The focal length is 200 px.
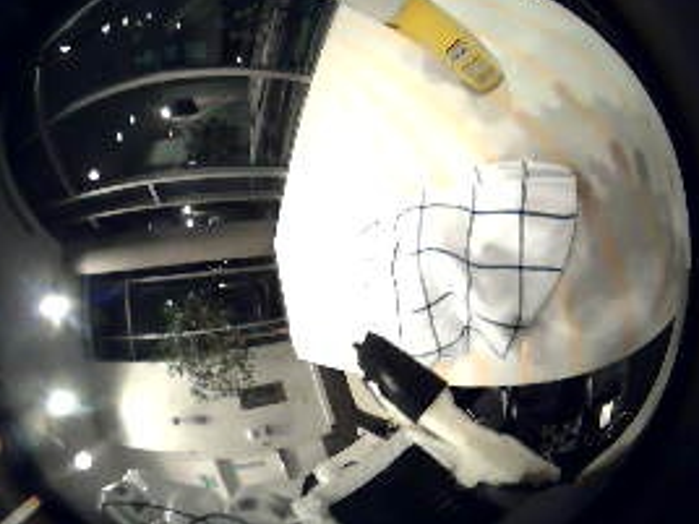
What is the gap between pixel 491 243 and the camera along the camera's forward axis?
174mm

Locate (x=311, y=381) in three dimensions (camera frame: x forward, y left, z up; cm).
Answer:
(296.4, 59.0, -202.1)

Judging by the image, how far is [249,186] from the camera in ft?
8.66

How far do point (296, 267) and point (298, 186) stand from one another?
1.406ft

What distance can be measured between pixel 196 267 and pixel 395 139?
387.8 centimetres

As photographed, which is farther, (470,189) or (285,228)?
(285,228)

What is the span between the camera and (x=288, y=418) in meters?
2.50

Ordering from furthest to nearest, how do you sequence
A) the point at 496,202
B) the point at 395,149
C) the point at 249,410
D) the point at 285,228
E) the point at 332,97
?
the point at 249,410, the point at 285,228, the point at 332,97, the point at 395,149, the point at 496,202

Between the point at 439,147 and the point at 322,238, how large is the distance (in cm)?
49.1

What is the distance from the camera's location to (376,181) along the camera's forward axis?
377 mm

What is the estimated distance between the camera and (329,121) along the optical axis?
528 mm

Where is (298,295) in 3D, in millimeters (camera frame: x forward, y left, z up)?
(1043, 274, -187)

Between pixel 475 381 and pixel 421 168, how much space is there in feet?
1.05

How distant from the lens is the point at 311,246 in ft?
2.54

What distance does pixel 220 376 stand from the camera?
1735 millimetres

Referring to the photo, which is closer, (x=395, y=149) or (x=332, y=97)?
(x=395, y=149)

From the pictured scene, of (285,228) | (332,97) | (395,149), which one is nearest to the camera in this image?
(395,149)

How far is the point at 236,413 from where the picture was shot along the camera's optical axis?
221.1cm

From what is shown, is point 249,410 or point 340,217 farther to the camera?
point 249,410

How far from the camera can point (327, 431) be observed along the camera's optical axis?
2612mm

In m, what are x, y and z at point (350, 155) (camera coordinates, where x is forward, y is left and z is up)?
(0.451, -0.008, 0.266)

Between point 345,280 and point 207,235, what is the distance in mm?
2737

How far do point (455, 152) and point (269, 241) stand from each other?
9.524 ft
